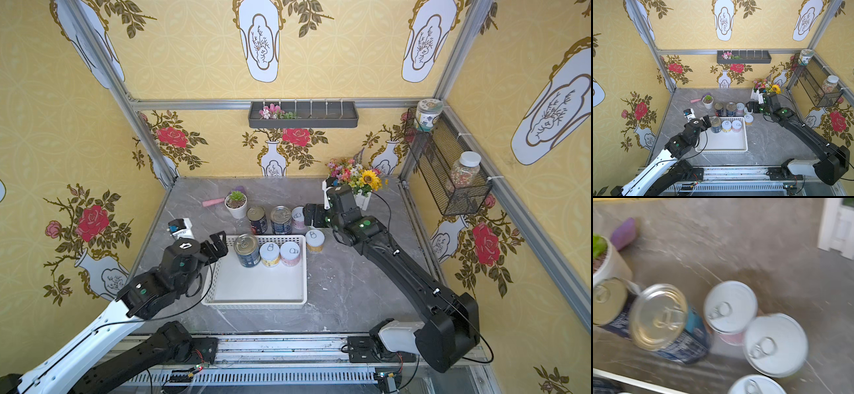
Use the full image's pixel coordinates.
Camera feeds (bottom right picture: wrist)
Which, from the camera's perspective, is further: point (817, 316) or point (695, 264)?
point (695, 264)

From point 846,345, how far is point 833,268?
0.116 m

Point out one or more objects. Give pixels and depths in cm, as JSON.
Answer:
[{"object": "partly hidden small can", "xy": [775, 344], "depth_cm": 28.6}]

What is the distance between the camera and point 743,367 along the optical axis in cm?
34.2

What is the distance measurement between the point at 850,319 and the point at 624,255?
1.485 ft

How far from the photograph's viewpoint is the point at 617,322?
0.310m

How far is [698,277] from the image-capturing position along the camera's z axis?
16.74 inches

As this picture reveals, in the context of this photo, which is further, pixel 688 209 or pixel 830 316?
pixel 688 209

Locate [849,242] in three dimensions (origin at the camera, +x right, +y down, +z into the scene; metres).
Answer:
(0.182, -0.073, 0.349)

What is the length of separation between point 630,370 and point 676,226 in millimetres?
299

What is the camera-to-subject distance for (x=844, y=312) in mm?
346

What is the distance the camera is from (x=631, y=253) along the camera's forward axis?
49.2 cm

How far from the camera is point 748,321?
30.6cm

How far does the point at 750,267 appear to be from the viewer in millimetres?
410

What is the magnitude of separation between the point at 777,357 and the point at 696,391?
0.462 ft

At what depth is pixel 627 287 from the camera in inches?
12.69

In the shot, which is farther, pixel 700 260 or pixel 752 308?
pixel 700 260

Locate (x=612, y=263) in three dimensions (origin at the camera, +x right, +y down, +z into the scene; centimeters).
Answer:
(-20.9, -5.7, 39.6)
